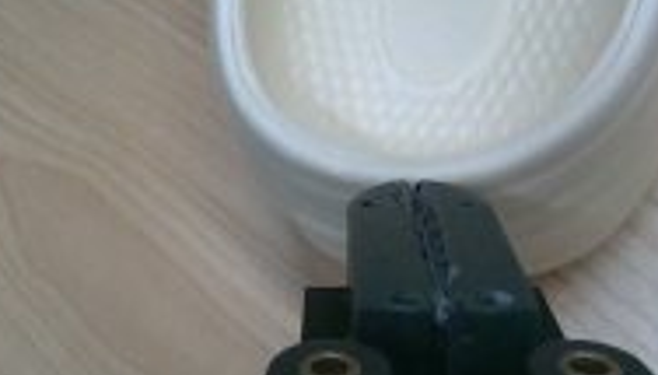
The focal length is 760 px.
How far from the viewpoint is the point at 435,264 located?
0.087 metres

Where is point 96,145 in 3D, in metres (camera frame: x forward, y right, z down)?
(0.186, -0.056, -0.010)

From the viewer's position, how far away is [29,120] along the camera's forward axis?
194mm

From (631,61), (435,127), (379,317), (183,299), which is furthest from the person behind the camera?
(183,299)

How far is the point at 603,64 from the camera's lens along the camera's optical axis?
0.337ft

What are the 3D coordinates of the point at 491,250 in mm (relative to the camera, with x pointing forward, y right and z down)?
(87, 19, 7)

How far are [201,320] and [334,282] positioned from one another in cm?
2.9

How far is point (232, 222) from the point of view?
16.8 centimetres

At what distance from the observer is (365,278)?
0.274 ft

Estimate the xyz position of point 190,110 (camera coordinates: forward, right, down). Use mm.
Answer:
(184, -33, -18)

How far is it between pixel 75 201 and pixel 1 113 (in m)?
0.037

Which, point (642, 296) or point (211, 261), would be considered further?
point (211, 261)

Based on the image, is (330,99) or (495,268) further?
(330,99)

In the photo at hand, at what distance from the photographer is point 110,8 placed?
0.204 meters

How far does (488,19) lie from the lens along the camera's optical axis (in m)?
0.146

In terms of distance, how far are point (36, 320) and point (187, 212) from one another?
0.133ft

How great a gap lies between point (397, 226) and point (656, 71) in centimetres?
4.4

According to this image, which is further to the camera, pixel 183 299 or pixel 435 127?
pixel 183 299

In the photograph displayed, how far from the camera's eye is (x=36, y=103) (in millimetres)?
196

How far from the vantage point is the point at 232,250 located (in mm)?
166

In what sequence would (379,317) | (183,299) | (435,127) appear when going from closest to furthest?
(379,317), (435,127), (183,299)

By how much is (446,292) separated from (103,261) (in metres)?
0.111

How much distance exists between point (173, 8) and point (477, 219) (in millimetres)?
130
